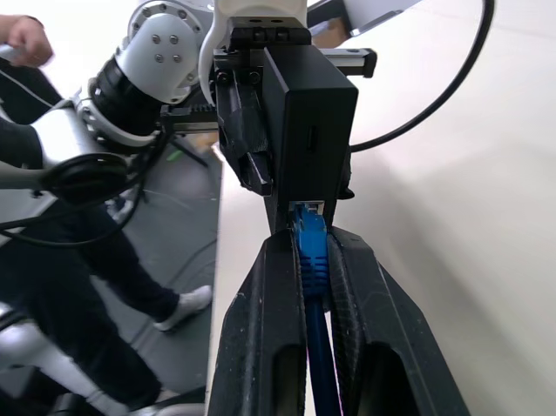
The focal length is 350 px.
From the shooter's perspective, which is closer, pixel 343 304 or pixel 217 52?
pixel 343 304

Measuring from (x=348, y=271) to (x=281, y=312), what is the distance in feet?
0.056

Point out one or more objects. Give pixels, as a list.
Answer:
- thin bright-blue Ethernet cable [311, 251]

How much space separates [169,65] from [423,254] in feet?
0.683

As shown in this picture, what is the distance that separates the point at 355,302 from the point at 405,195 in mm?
226

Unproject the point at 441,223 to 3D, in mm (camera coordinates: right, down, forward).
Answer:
(113, 11, 238)

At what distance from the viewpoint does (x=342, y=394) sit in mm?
67

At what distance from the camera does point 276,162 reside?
97 millimetres

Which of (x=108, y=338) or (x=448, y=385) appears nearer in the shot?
(x=448, y=385)

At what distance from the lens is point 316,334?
0.249ft

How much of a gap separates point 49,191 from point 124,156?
0.194 ft

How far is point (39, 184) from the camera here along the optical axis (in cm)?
24.7

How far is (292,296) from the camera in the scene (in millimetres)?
65

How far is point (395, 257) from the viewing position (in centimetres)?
23.5

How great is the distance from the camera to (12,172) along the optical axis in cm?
23.2

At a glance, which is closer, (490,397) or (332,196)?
(332,196)

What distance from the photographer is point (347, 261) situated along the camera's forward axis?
0.073 metres

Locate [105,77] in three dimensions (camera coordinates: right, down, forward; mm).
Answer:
(-120, -91, 237)
